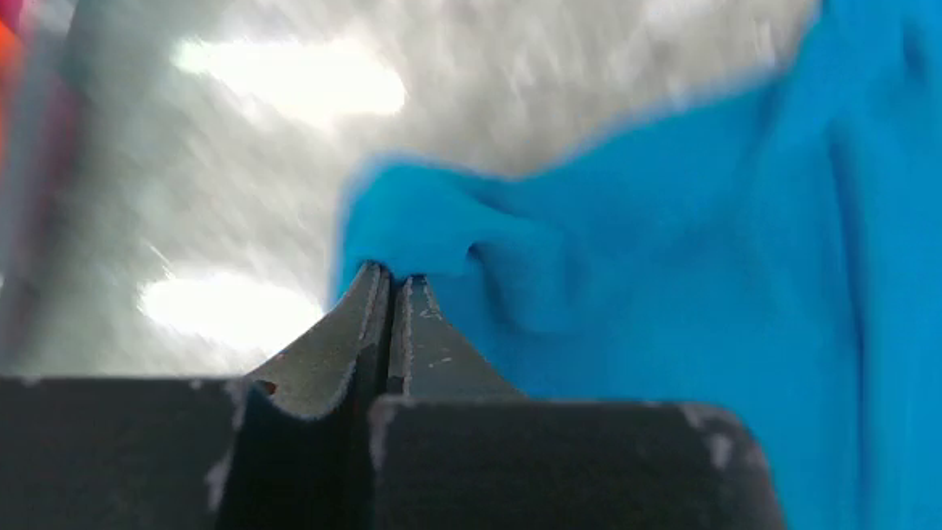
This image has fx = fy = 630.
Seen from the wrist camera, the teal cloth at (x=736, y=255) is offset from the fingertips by 14.4 centimeters right.
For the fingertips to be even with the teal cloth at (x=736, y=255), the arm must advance 8.0 centimeters.
